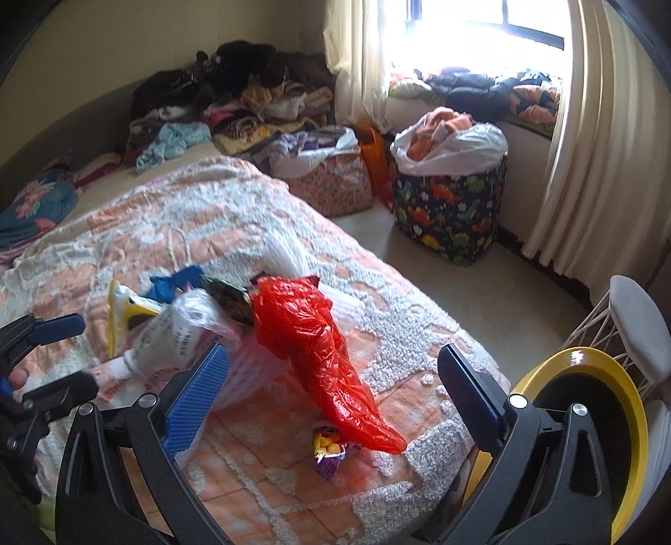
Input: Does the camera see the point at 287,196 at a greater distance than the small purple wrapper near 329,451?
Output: Yes
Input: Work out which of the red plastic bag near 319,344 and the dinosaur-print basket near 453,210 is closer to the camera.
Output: red plastic bag
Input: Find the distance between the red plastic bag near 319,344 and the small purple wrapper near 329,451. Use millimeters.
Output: 65
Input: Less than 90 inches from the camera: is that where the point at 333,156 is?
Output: Yes
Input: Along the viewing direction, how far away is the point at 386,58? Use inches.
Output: 42.8
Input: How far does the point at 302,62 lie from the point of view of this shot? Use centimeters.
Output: 127.9
